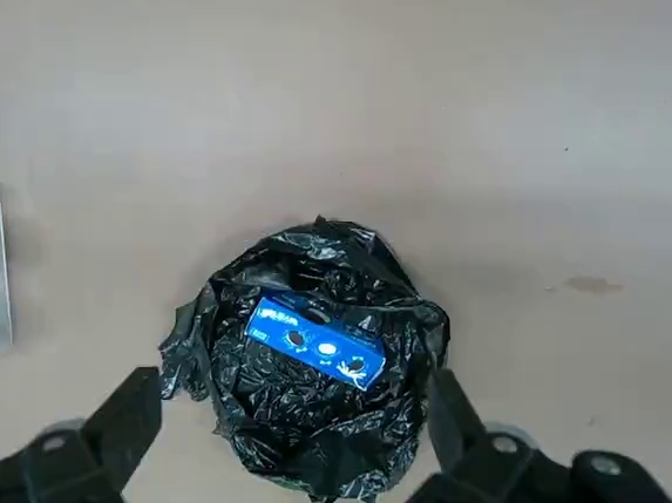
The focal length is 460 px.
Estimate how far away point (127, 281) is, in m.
0.618
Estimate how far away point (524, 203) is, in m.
0.609
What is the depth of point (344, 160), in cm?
59.6
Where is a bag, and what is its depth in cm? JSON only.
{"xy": [320, 399], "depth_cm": 63.7}
